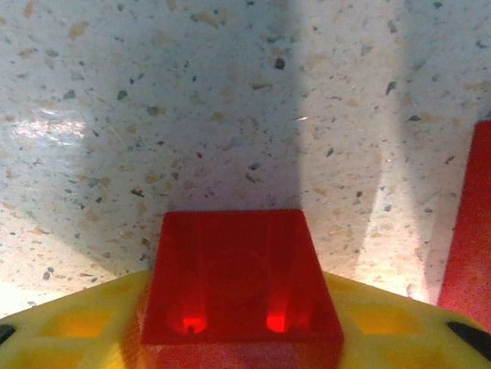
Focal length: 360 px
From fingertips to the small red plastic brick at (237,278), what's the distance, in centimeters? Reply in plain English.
The distance from the fingertips to the small red plastic brick at (237,278) is 2.6 cm.
